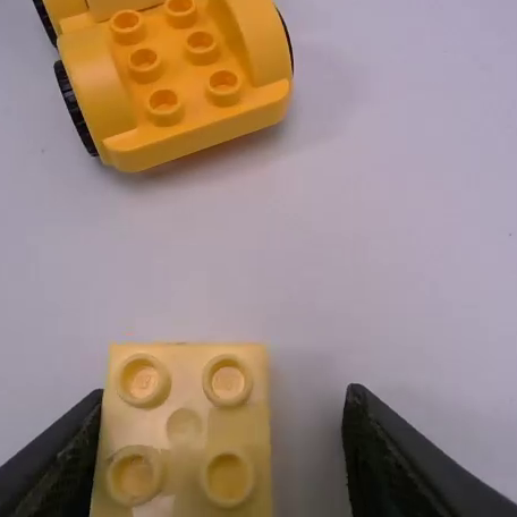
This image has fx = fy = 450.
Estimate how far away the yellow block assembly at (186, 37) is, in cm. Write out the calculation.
True size ≈ 5.7 cm
Edges: (58, 79), (275, 9)
Apparent size = sqrt((275 - 58)^2 + (79 - 9)^2) = 228 px
Depth = focal length * true size / apparent size = 450 * 5.7 / 228 = 11.2 cm
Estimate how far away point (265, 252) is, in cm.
11.8
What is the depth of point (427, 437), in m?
0.098
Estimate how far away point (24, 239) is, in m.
0.122
